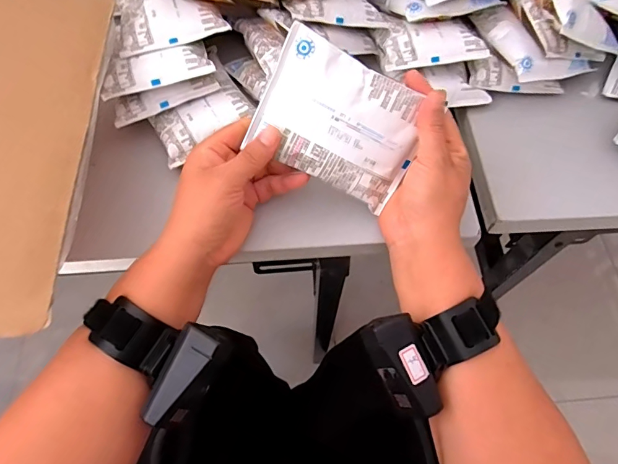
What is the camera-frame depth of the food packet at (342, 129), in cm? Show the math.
Opposite edges: (265, 86), (413, 158)
True size across the view ≈ 12.8 cm
Size in pixels = √((413 − 265)² + (158 − 86)²) = 165 px
Focal length ≈ 420 px
Depth = focal length × true size / size in pixels = 420 × 12.8 / 165 = 32.6 cm
